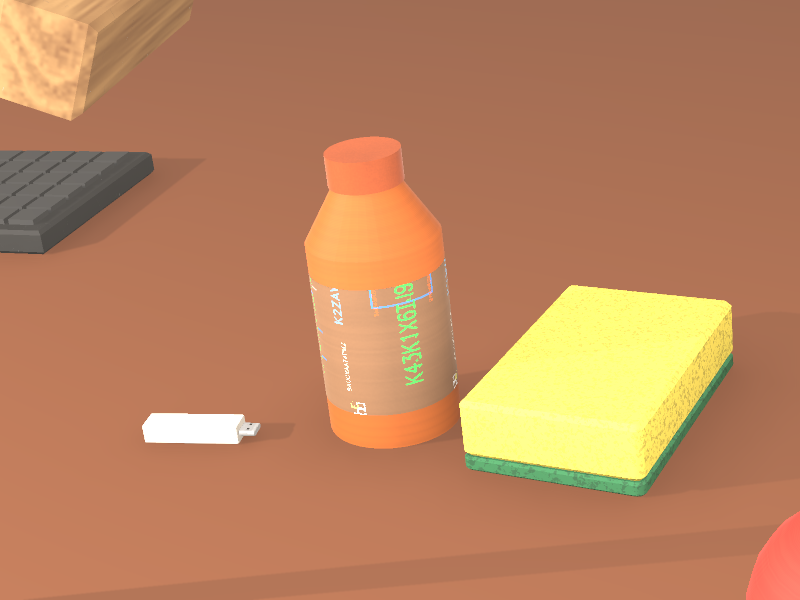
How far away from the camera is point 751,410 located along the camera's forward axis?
0.632 metres

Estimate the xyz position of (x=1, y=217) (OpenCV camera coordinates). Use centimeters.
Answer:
(-22.2, -4.6, 89.0)

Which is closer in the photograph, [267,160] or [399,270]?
[399,270]

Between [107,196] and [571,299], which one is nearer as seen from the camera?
[571,299]

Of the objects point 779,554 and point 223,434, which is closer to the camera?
point 779,554

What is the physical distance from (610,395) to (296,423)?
0.141 m

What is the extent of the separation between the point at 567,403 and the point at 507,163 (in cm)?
35.7

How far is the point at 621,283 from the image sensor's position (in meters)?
0.757

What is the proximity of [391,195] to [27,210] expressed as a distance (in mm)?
352

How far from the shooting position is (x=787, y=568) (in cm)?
43.5

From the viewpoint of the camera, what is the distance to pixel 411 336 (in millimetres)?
619

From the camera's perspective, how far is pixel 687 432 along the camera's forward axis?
2.034ft

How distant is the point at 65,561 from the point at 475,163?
424 millimetres

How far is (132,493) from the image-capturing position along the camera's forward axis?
2.057 feet

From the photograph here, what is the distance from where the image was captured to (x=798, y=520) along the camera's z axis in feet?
1.469

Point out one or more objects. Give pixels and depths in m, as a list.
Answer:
- plug (198, 428): 0.655 m

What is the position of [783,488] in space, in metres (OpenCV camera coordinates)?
(0.138, 0.068, 0.578)

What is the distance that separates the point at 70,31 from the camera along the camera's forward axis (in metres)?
0.376
